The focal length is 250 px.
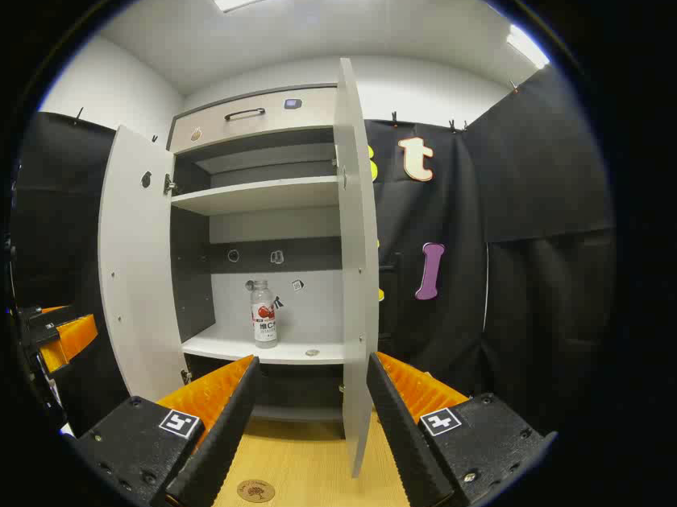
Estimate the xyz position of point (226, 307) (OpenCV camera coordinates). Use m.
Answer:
(-0.429, 0.231, 0.855)

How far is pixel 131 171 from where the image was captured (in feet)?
1.234

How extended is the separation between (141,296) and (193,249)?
320 mm

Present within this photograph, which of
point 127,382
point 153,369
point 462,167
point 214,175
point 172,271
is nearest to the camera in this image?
point 127,382

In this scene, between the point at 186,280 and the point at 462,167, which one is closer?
the point at 186,280

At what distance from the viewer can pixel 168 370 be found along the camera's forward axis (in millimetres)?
459

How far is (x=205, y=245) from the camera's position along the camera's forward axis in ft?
2.672

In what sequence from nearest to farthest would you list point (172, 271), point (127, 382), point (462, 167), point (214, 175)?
point (127, 382) → point (172, 271) → point (214, 175) → point (462, 167)

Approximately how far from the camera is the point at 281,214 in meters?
0.864

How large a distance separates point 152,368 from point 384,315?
3.229 feet

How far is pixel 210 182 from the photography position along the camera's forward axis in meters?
0.840

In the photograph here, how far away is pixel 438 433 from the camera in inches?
2.15

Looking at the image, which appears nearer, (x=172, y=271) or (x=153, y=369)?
(x=153, y=369)

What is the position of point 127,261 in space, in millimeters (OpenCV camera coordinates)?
(-470, 5, 390)

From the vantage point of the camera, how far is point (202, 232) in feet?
2.621

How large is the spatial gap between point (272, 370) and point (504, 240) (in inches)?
49.59

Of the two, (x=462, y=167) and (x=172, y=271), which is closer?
(x=172, y=271)

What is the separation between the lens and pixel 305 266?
86.7cm

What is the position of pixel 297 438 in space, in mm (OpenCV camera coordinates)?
(-102, 651, 528)

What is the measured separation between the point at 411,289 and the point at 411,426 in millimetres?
1125

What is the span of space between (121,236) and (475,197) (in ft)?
4.921

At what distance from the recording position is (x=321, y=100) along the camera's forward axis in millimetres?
552

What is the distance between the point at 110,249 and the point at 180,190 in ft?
1.217
